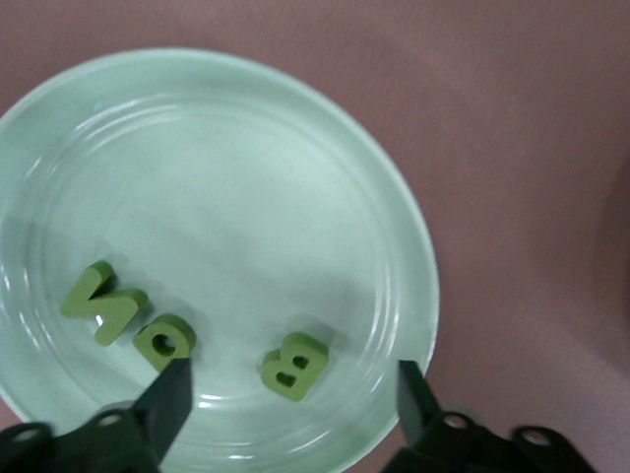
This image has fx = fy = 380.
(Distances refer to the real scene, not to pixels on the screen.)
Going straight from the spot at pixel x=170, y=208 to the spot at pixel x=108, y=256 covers 3.9 cm.
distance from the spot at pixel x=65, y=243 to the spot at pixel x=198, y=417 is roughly 10.7 cm
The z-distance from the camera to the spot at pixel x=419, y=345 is 15.7 cm.
